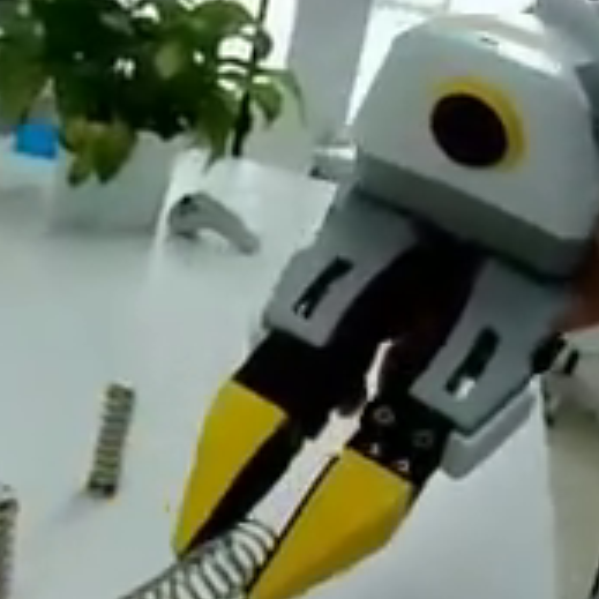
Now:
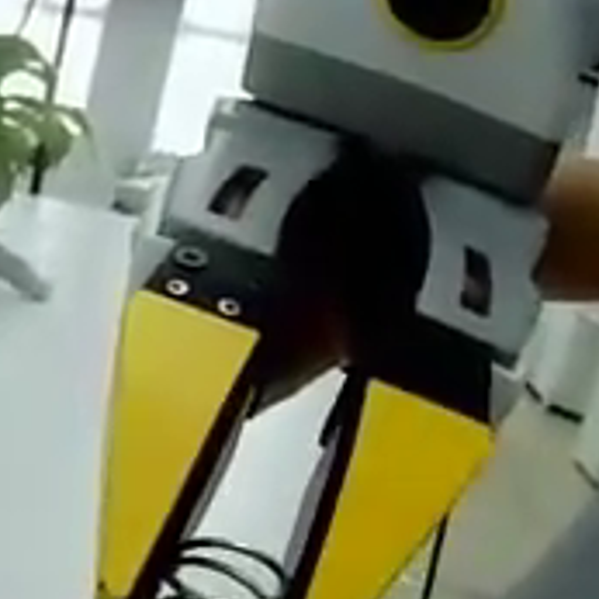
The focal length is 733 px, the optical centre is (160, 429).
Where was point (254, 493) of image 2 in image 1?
hidden
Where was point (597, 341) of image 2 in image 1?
out of view
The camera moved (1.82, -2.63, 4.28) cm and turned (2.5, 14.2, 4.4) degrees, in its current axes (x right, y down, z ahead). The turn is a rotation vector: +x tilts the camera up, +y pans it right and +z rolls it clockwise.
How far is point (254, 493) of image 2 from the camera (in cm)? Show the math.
In image 1: hidden, so can't triangulate
Estimated depth ≈ 47.6 cm
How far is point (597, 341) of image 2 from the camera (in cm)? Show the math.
In image 1: out of view, so can't triangulate
Estimated depth ≈ 390.1 cm
